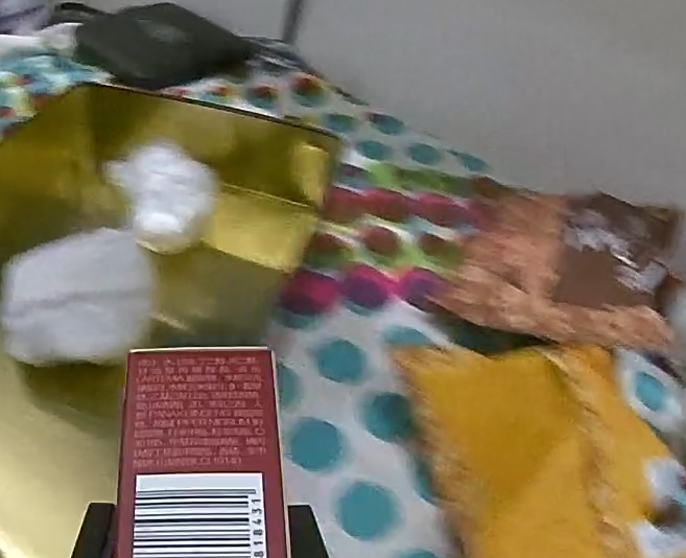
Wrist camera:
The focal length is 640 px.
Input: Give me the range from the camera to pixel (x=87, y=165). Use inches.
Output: ~13.6in.
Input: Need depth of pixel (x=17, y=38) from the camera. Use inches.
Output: ~16.8in.
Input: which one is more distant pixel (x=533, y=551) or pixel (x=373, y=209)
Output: Pixel (x=373, y=209).
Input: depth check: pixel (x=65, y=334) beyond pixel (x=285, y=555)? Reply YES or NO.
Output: YES.
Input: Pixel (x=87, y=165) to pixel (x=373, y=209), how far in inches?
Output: ~6.5in.
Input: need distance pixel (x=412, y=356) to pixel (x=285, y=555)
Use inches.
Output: ~6.3in.
